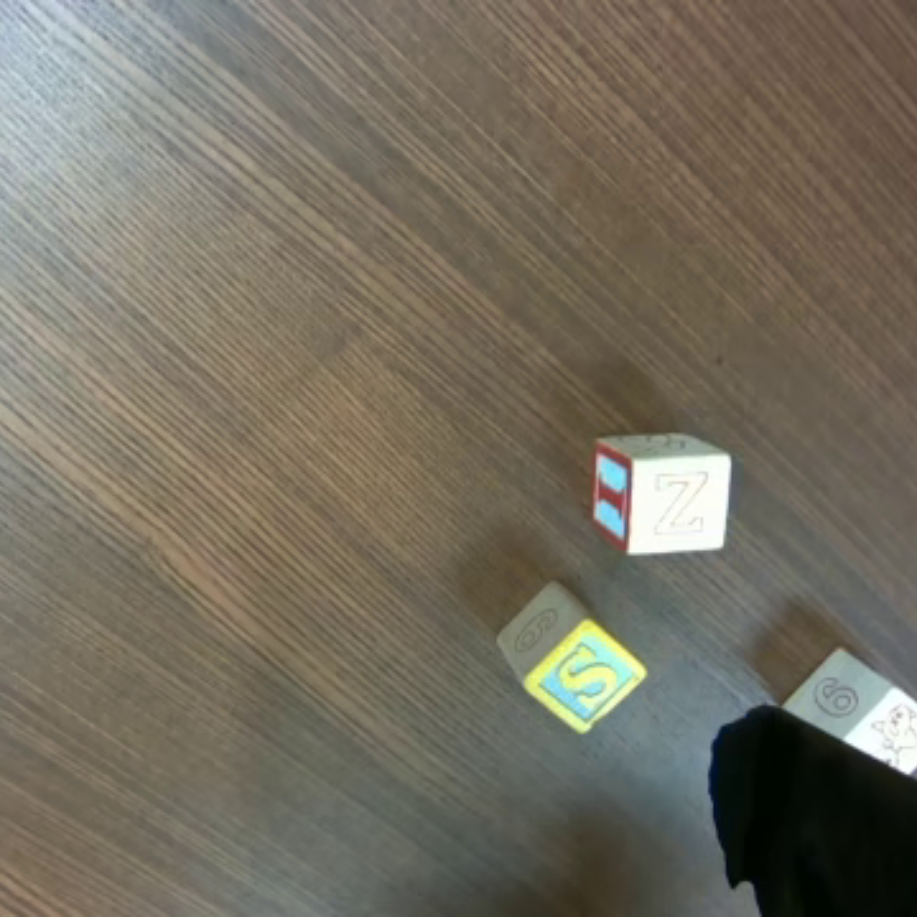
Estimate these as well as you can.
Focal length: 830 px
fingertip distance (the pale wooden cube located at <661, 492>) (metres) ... 0.177
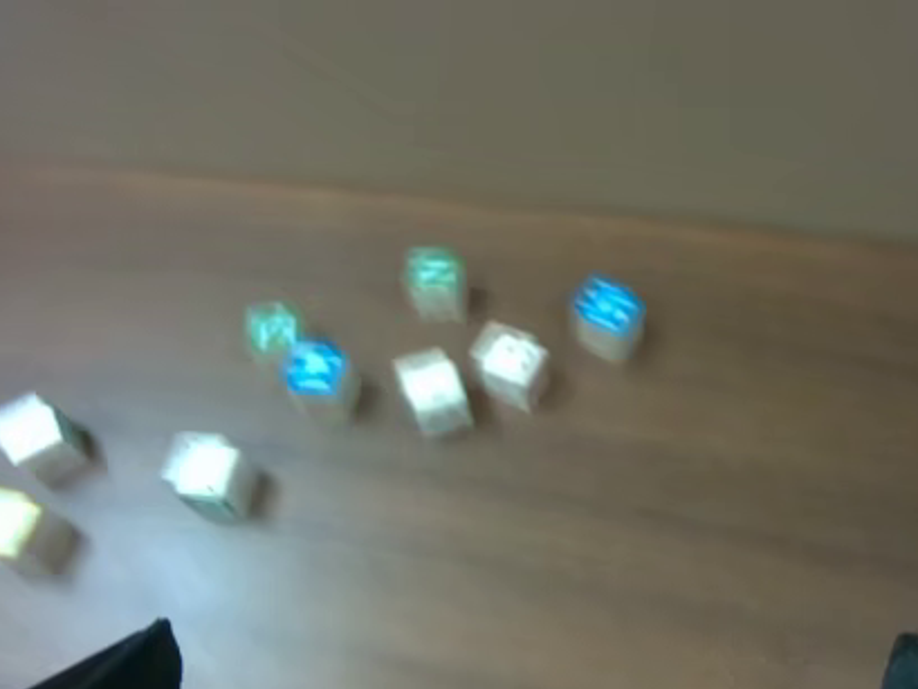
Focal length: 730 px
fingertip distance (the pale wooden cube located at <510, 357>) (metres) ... 0.330
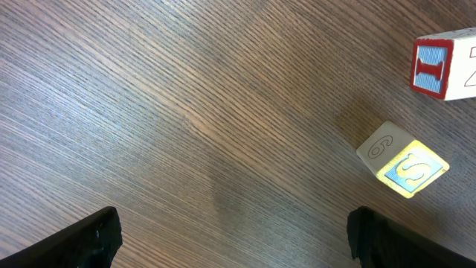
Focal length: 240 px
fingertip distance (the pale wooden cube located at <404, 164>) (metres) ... 0.104
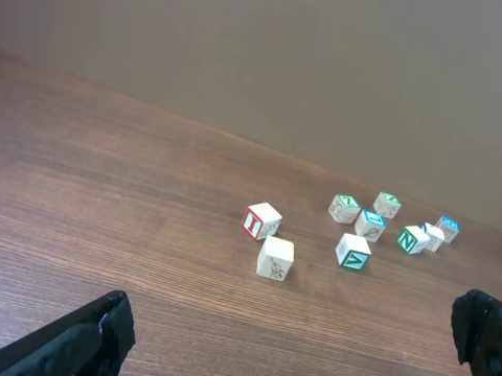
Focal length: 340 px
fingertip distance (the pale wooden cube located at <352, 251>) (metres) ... 0.312
